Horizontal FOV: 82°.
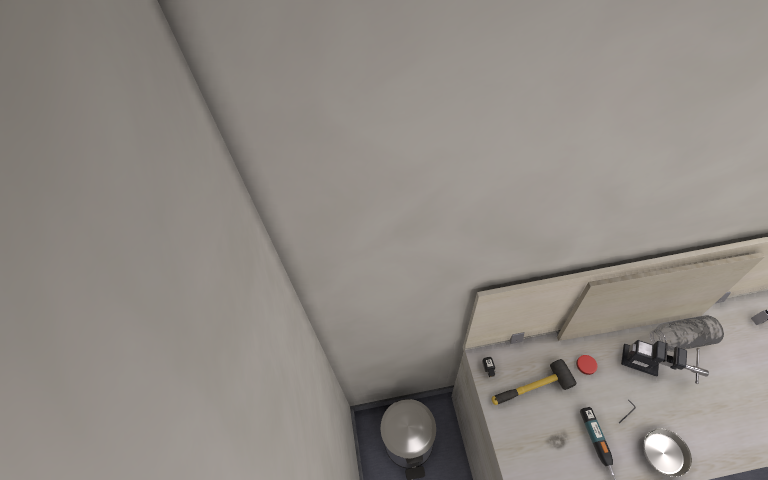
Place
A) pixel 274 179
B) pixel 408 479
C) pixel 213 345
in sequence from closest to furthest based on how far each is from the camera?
1. pixel 213 345
2. pixel 274 179
3. pixel 408 479

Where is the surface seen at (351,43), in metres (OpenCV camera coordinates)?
(-0.049, -0.297, 0.670)

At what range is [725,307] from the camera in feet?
5.97

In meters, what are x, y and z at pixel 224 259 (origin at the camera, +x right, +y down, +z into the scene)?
(-0.236, 0.029, 0.657)

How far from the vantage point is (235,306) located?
66.9 cm

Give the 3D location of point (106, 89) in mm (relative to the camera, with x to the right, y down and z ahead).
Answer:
(-251, -136, 402)

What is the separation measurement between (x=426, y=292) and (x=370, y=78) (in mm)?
817

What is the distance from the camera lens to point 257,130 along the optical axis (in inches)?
30.34

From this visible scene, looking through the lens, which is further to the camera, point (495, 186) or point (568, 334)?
point (568, 334)

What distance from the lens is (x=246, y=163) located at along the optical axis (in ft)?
2.72

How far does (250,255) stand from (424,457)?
166.1 cm

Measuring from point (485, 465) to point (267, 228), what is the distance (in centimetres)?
141.2

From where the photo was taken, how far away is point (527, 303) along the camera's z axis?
1.51 metres

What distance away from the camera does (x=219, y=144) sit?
2.438ft

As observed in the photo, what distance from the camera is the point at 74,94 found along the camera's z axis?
1.150 ft

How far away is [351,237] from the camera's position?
1.08 metres

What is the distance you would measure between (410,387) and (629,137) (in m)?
1.66

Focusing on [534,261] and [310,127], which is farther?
[534,261]

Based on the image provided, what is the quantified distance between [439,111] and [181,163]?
0.46m

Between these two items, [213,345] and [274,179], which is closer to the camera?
[213,345]

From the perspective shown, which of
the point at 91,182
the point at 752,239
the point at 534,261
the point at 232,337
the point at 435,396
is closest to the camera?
the point at 91,182

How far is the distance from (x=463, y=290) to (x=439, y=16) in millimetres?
940

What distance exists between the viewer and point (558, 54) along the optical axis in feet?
2.48
